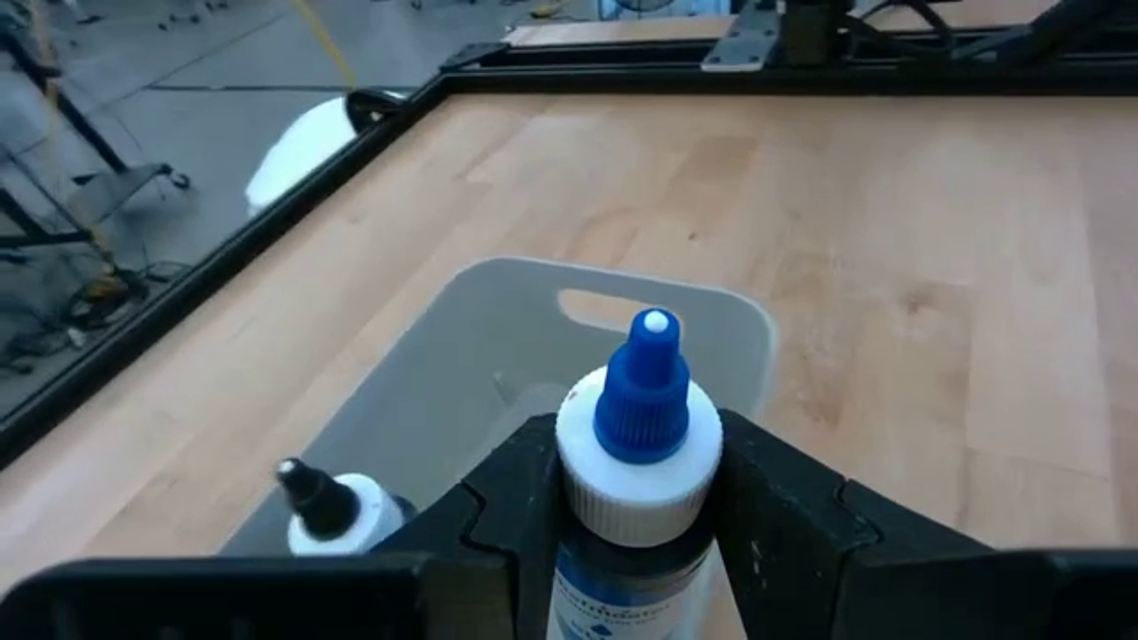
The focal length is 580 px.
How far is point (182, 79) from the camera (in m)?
4.185
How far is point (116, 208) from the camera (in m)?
2.691
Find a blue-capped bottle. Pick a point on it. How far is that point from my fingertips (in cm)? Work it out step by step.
Where the fingertips would meet: at (626, 427), depth: about 11.0 cm
Blue-capped bottle: at (637, 418), depth: about 8.3 cm
Forward = object depth - fingertip depth = 8.3 - 11.0 = -2.7 cm
Right of the fingertips: about -0.1 cm
Down from the fingertips: about -0.6 cm
Distance = sqrt(forward^2 + right^2 + down^2) = sqrt((-2.7)^2 + (-0.1)^2 + (-0.6)^2) = 2.8 cm
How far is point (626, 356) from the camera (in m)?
0.083
